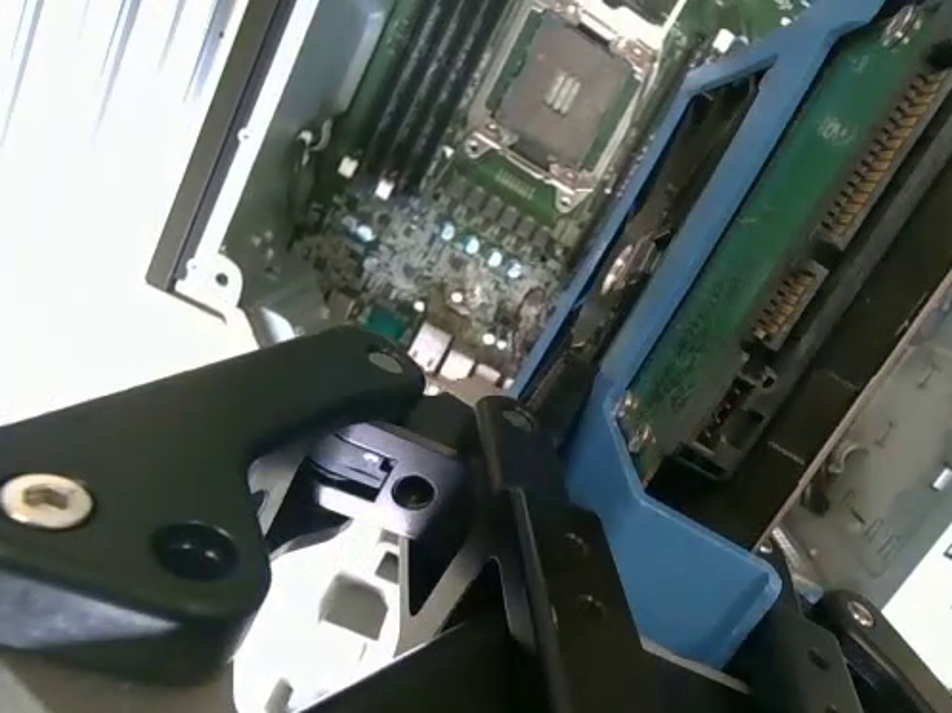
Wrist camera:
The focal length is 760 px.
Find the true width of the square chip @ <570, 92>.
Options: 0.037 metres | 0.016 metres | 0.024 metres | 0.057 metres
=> 0.057 metres
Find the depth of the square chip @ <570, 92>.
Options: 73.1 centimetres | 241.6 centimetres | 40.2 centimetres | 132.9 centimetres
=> 40.2 centimetres
